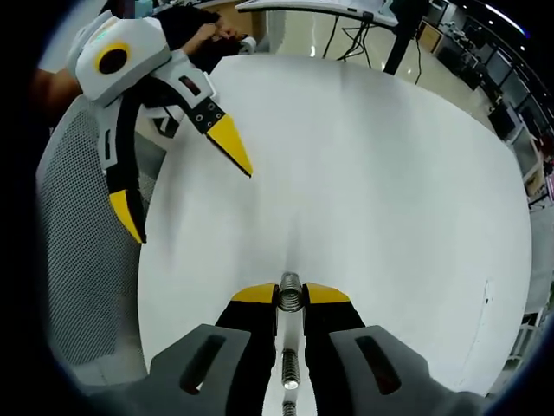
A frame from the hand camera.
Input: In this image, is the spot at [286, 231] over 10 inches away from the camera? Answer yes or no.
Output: no
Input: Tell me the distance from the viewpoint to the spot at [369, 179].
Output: roughly 8.1 inches
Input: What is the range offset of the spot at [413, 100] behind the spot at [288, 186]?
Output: roughly 2.4 inches
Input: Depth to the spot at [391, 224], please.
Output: roughly 7.4 inches
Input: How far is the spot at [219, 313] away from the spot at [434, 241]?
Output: roughly 10.9 inches
